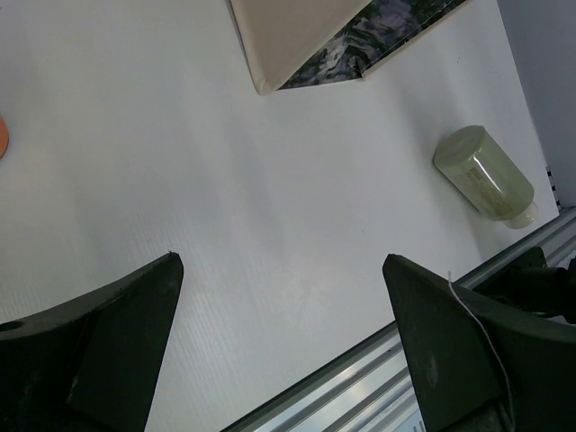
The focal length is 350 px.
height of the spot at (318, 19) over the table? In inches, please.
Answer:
3.6 inches
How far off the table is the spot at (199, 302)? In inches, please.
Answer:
0.0 inches
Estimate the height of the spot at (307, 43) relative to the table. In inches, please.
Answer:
2.9 inches
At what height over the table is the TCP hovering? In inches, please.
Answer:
6.3 inches
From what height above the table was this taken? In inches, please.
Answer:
11.5 inches
